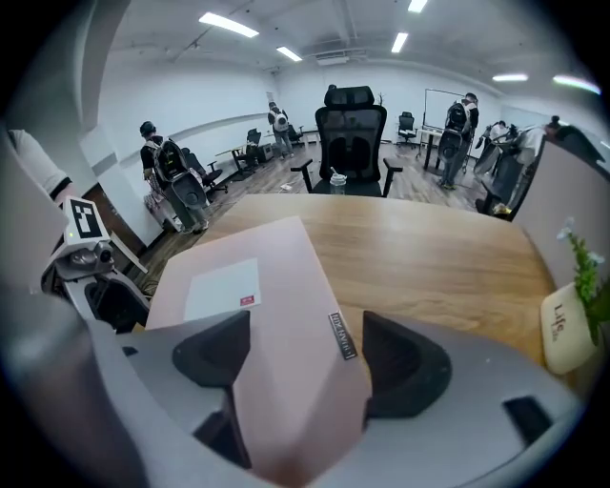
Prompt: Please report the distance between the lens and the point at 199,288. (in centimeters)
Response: About 14.3 cm

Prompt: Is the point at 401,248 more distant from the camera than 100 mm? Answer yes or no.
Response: Yes

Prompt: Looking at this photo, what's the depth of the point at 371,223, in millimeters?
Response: About 232 mm

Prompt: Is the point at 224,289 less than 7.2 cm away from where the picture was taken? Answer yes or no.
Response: No

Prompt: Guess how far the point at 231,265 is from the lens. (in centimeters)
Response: About 15.4 cm

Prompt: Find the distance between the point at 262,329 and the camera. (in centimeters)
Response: About 10.1 cm

